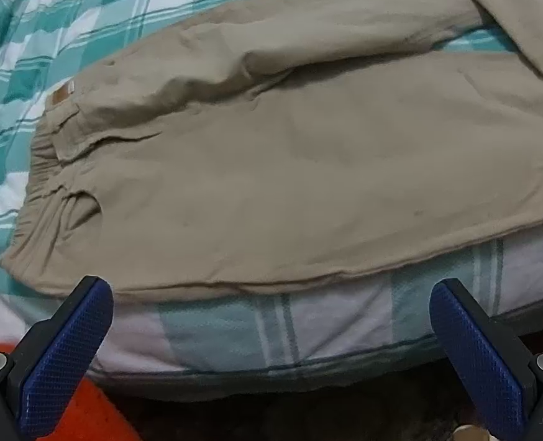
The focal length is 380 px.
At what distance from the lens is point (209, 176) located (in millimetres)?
328

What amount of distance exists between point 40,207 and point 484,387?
0.372 m

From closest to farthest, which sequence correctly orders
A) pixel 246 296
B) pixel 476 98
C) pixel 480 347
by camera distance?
pixel 480 347 → pixel 246 296 → pixel 476 98

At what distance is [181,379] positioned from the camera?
30.7 cm

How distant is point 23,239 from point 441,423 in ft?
2.344

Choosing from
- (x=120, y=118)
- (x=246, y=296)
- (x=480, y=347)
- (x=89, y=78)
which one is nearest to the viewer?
(x=480, y=347)

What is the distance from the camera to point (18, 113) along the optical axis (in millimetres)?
458

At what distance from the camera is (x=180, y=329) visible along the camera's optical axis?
0.282 metres

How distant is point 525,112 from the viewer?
0.299m

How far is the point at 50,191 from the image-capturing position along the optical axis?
0.328 metres

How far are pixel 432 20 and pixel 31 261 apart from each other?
473 millimetres

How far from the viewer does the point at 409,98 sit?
0.322m

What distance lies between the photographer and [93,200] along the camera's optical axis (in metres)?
0.318

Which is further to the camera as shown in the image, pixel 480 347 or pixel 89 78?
pixel 89 78

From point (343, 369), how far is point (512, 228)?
0.174m

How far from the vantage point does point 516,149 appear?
0.908 feet

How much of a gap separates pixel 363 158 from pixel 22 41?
66.4cm

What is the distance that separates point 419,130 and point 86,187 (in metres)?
0.303

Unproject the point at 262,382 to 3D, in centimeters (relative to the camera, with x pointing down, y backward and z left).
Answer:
(13.9, -30.6, 0.7)

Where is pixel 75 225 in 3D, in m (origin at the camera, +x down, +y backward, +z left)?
(0.008, -0.308, 0.173)

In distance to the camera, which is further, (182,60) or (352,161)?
(182,60)

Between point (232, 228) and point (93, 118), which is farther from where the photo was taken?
point (93, 118)

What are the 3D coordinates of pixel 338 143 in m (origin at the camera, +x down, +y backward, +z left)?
(-0.065, -0.318, -0.057)
